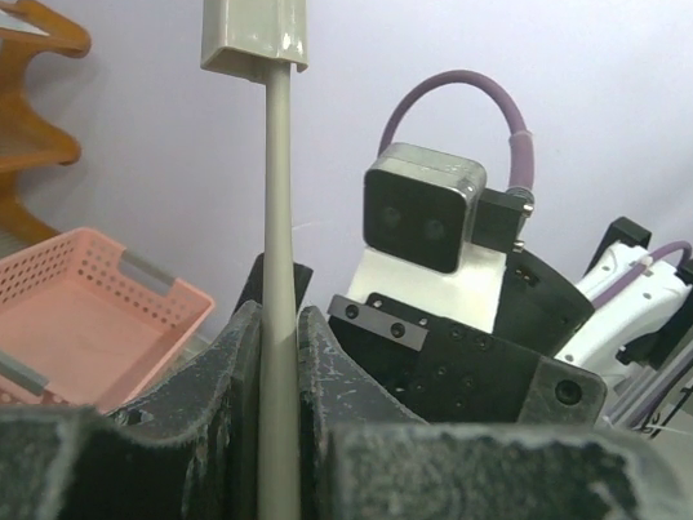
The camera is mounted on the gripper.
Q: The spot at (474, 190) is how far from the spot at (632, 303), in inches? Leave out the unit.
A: 10.7
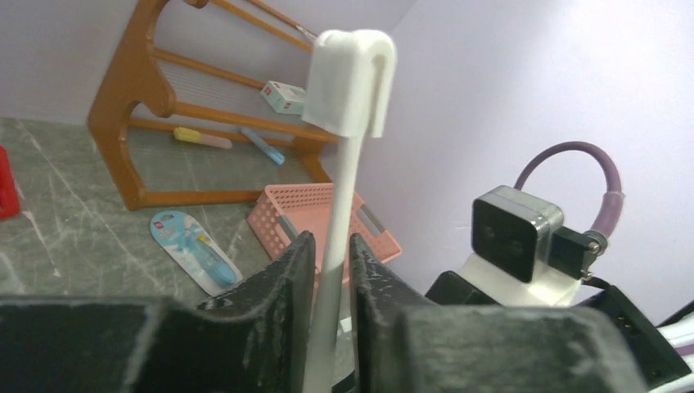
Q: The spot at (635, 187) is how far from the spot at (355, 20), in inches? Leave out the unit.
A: 24.6
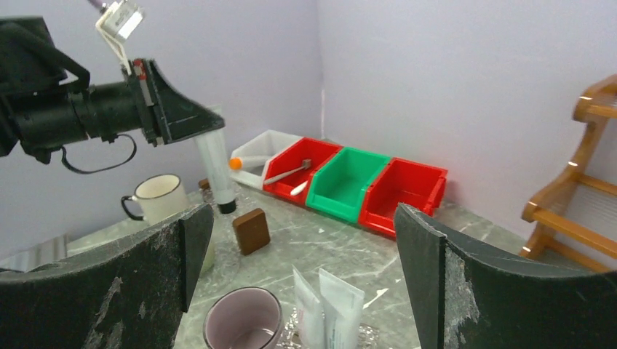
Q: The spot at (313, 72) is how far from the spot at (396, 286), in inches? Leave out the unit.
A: 24.7
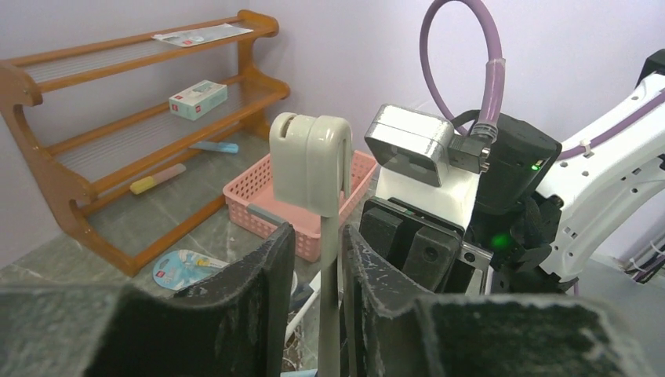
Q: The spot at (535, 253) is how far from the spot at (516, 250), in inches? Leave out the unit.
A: 0.8
